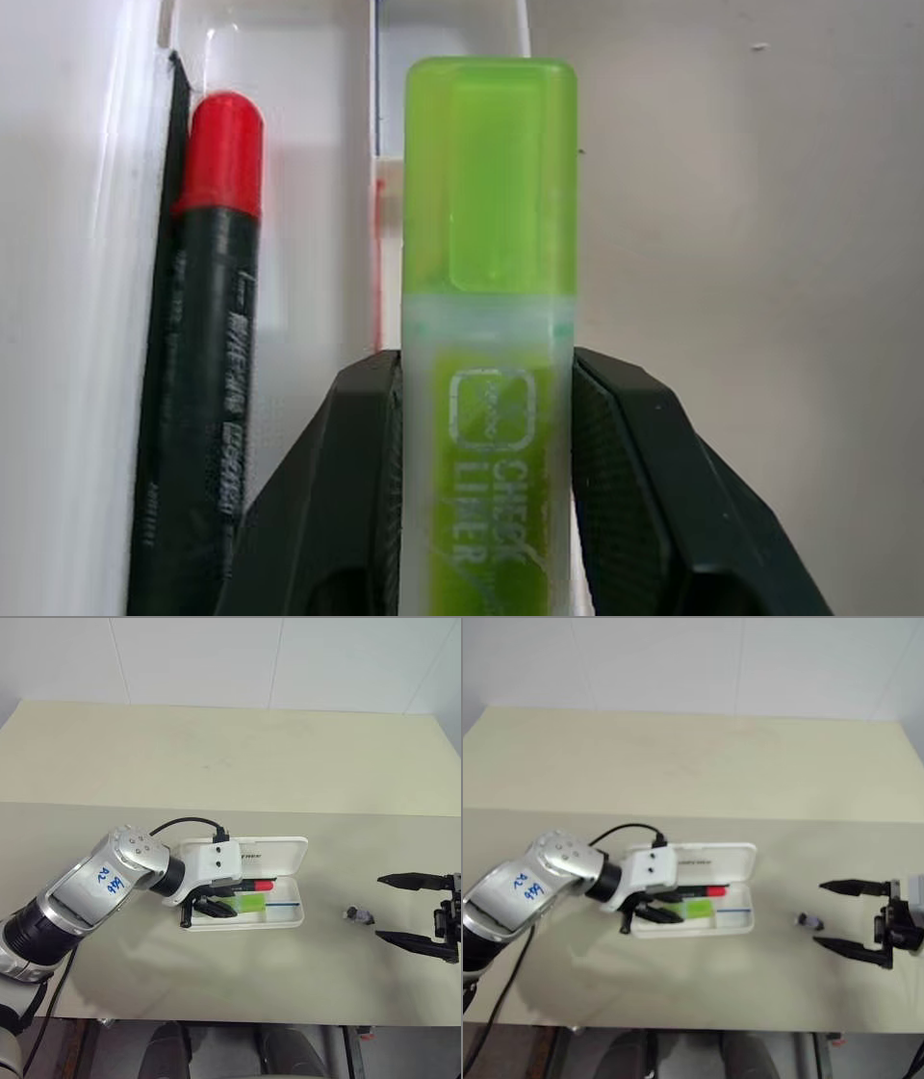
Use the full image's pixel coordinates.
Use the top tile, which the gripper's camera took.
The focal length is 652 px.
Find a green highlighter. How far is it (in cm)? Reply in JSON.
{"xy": [491, 336], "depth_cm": 8.4}
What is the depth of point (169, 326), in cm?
12.7
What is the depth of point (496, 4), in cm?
16.2
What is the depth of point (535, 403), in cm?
8.4
